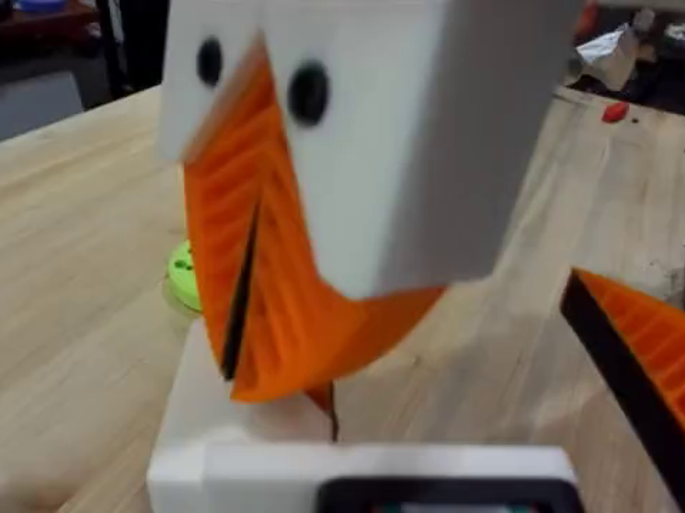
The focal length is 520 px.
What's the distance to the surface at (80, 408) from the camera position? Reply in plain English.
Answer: The camera is separated from the surface at (80, 408) by 32.1 cm.
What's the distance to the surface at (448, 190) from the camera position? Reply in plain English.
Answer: The camera is separated from the surface at (448, 190) by 9.1 cm.
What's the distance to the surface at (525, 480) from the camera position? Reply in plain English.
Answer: The camera is separated from the surface at (525, 480) by 8.0 cm.
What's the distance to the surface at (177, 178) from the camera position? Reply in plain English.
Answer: The camera is separated from the surface at (177, 178) by 55.3 cm.
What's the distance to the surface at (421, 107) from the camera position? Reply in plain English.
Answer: The camera is separated from the surface at (421, 107) by 8.0 cm.
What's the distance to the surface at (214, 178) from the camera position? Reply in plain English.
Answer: The camera is separated from the surface at (214, 178) by 14.8 cm.
